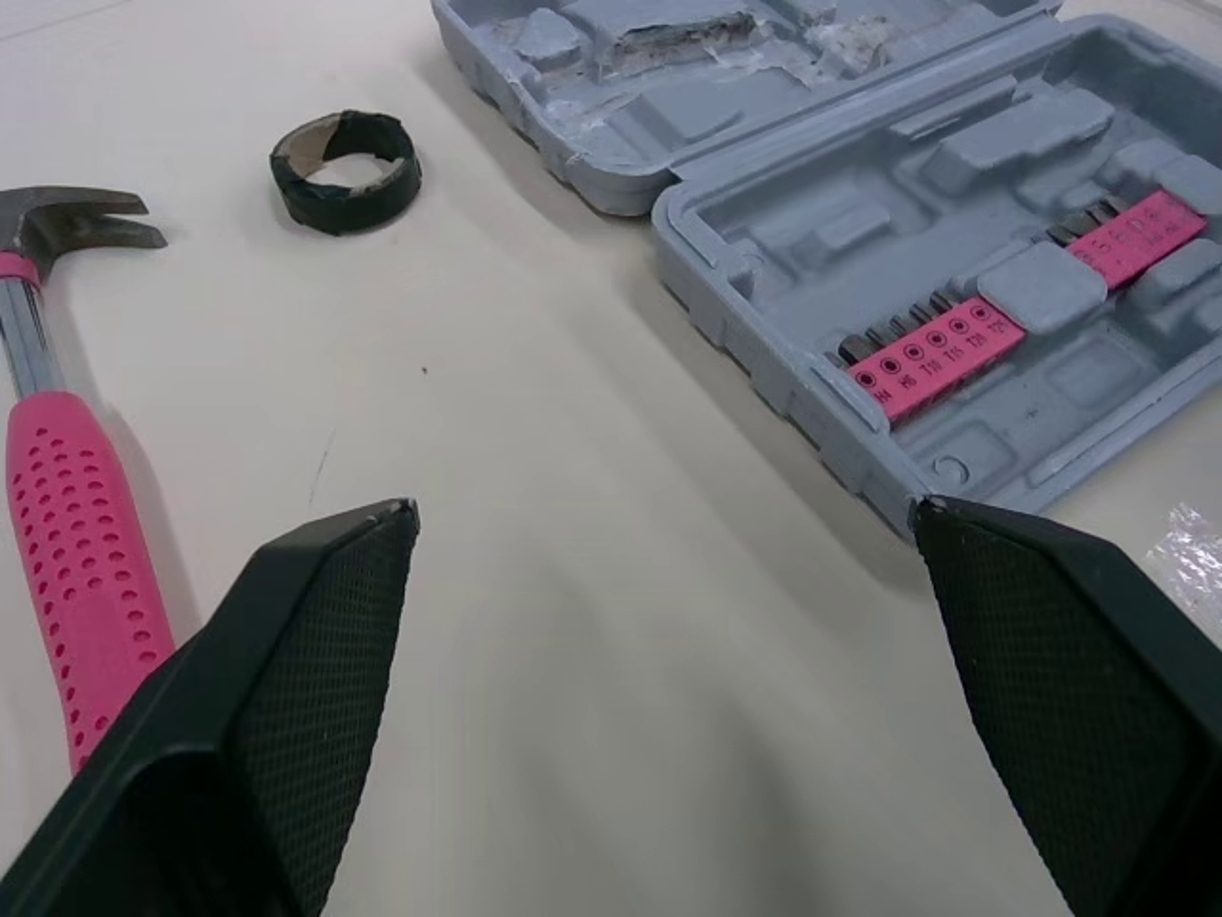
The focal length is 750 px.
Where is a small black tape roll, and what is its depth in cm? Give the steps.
Location: (329, 209)
Opposite edges: (284, 197), (414, 147)
Size in pixels = sqrt((414 - 284)^2 + (197 - 147)^2) = 139 px
Physical size ≈ 4.0 cm
Distance from the camera = focal length * physical size / size in pixels = 750 * 4.0 / 139 = 21.6 cm
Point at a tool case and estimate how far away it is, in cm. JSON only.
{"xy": [875, 180], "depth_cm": 22.3}
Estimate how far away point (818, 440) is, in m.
0.172
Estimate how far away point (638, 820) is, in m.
0.137
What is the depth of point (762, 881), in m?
0.131
